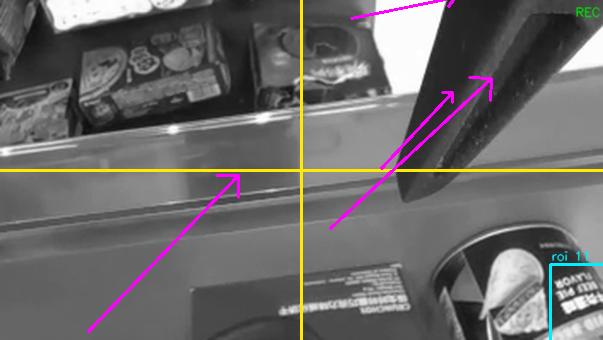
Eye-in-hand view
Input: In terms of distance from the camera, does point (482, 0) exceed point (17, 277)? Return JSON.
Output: {"estimate": false}
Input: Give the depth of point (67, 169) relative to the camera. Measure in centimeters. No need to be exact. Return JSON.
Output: {"estimate_cm": 22}
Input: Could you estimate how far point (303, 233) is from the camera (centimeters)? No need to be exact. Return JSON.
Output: {"estimate_cm": 24}
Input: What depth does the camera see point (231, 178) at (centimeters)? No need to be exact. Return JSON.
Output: {"estimate_cm": 23}
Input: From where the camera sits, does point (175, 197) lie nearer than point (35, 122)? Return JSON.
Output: {"estimate": true}
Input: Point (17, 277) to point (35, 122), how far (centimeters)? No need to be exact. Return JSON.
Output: {"estimate_cm": 38}
